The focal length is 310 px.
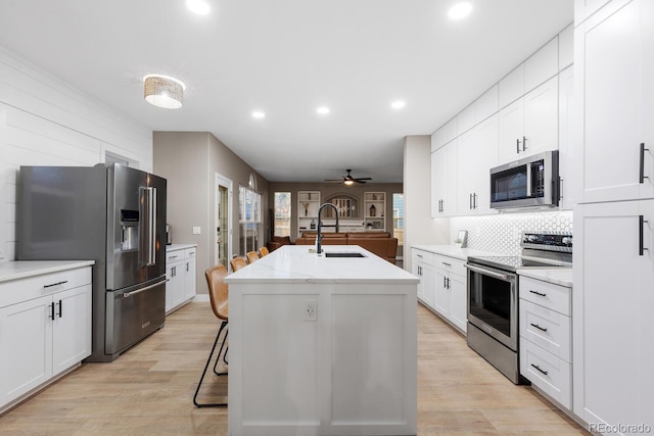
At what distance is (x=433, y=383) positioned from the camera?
2.42m

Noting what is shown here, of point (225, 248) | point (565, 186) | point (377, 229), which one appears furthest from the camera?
point (377, 229)

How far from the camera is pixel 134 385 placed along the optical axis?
2.40 m

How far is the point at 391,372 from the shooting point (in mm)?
1714

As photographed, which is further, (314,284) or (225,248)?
(225,248)

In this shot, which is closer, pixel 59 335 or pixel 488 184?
pixel 59 335

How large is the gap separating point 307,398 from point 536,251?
249 centimetres

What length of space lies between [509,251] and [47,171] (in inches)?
185

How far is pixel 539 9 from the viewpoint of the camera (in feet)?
7.07

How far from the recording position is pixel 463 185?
4082 millimetres

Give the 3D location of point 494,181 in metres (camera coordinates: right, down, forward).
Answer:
(1.73, -0.38, 3.23)

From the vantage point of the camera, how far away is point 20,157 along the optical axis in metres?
2.81

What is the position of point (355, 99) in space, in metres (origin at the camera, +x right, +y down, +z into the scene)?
(0.33, -1.40, 3.69)

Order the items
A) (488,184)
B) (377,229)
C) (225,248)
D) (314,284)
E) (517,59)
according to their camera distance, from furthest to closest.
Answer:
(377,229), (225,248), (488,184), (517,59), (314,284)

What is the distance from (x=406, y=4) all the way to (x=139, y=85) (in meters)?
2.80

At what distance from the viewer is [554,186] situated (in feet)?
8.04

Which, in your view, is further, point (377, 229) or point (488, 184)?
point (377, 229)

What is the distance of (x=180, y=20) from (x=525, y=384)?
374 centimetres

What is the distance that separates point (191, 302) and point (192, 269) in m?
0.54

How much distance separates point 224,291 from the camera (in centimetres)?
235

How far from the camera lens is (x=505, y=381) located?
245 centimetres

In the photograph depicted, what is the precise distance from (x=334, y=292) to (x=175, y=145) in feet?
14.2

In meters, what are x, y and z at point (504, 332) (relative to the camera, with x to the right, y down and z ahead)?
(1.43, 0.92, 2.52)
